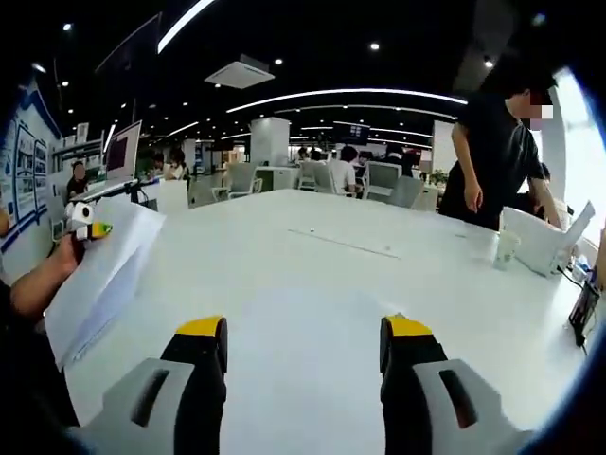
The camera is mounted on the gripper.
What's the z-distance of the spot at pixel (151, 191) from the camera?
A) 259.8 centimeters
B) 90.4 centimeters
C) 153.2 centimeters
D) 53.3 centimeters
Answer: C) 153.2 centimeters
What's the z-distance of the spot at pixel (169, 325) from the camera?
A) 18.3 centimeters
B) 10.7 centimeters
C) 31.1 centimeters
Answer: A) 18.3 centimeters
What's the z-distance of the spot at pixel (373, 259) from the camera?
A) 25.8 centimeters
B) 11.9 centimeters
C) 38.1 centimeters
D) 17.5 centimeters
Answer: C) 38.1 centimeters
